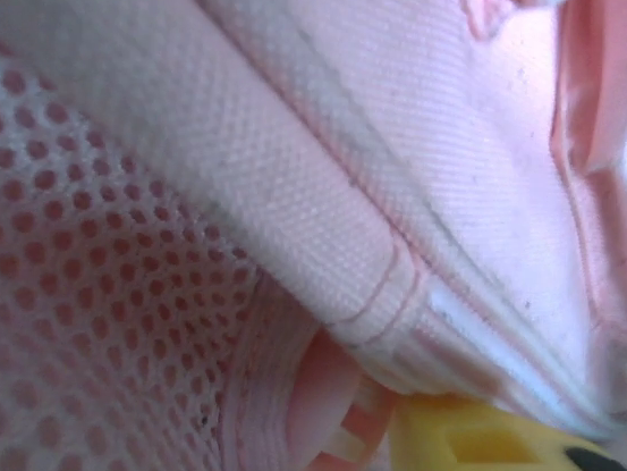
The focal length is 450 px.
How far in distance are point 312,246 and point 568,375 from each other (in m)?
0.070

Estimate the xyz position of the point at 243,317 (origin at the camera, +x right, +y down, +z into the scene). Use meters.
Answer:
(-0.011, 0.013, 0.070)

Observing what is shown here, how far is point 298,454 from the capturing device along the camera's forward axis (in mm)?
75

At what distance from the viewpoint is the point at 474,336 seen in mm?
73

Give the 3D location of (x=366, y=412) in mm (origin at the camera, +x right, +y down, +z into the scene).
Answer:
(10, 32, 80)

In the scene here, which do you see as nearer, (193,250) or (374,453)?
(193,250)

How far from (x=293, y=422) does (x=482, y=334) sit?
35mm

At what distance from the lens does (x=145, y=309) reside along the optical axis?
0.065 m

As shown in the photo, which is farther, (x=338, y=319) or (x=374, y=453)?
(x=374, y=453)

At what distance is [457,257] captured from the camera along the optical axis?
0.219 feet

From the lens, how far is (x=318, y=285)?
0.060m

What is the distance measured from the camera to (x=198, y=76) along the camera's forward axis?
0.045 m

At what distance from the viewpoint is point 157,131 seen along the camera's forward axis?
0.047 m

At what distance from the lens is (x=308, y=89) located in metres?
0.050

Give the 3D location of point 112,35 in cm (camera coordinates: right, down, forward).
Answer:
(-1.9, -1.9, 4.2)

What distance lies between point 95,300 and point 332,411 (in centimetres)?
4.2

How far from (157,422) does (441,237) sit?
0.048 meters

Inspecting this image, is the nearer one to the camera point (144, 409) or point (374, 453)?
point (144, 409)

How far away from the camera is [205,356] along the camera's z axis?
70 mm
